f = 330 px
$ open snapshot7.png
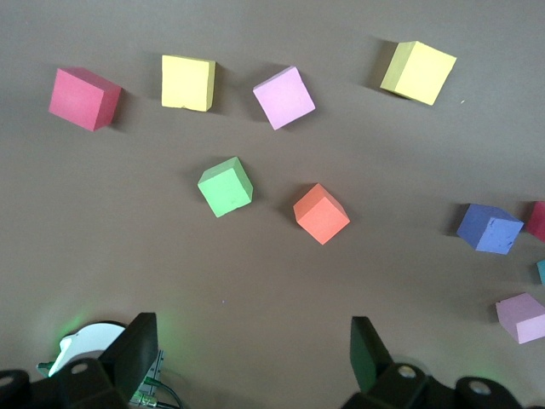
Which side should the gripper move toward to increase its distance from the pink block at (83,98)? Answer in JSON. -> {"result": "right"}
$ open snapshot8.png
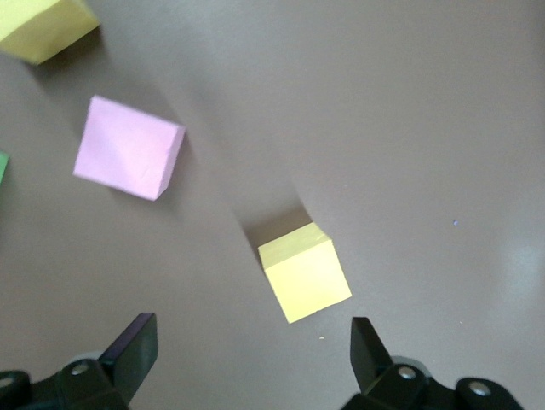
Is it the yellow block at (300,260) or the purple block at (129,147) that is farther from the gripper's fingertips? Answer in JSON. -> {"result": "purple block"}
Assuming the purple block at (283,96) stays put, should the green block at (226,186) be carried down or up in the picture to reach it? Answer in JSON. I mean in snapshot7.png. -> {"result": "up"}
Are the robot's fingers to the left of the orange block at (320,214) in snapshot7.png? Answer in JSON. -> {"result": true}
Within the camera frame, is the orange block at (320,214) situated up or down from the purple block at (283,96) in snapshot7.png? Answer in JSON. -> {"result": "down"}
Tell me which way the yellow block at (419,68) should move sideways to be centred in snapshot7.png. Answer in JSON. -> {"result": "left"}
